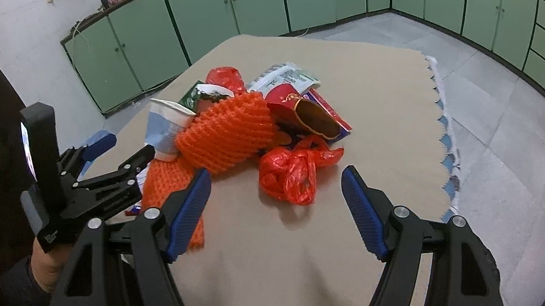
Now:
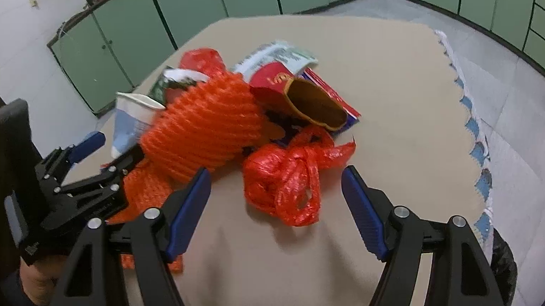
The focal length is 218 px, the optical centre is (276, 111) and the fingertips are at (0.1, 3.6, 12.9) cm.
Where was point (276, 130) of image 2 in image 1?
[285, 137]
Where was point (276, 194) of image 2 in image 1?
[284, 182]
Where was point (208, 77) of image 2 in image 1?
[231, 92]
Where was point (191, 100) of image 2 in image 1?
[222, 110]
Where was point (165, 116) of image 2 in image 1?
[198, 121]
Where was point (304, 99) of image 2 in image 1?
[308, 115]
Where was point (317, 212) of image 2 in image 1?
[313, 195]
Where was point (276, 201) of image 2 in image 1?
[284, 186]
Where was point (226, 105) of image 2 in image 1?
[250, 116]
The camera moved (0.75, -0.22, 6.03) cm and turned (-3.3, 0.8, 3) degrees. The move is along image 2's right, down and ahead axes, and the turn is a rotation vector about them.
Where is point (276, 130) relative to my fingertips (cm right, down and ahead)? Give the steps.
Same point in image 1: (285, 137)
Lens distortion: small
With the camera's turn undone = (285, 137) rotated by (3.3, -0.8, -3) degrees = (283, 124)
Parallax in x = 283 − 276 = 7 px, too small to triangulate
Depth by eye ≈ 21.2 cm
Right of the camera = (x − centre x) × depth ÷ focal length = (276 − 276) × 21.2 ÷ 218 = 0.0 cm
Down from the camera = (y − centre y) × depth ÷ focal length = (130 − 111) × 21.2 ÷ 218 = 1.8 cm
Offset = (right, down, depth) − fingertips = (0.0, 1.8, 21.2) − (0.1, 3.6, 12.9) = (-0.1, -1.8, 8.3) cm
Between the fingers? no
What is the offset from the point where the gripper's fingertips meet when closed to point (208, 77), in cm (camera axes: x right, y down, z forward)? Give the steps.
Same point in image 1: (231, 92)
Lens distortion: too large to triangulate
Depth by eye ≈ 20.3 cm
Right of the camera ≈ -6.6 cm
Down from the camera ≈ -3.3 cm
Offset = (right, down, depth) − fingertips = (-6.6, -3.3, 20.3) − (0.1, 3.6, 12.9) = (-6.7, -6.9, 7.4) cm
Between the fingers? no
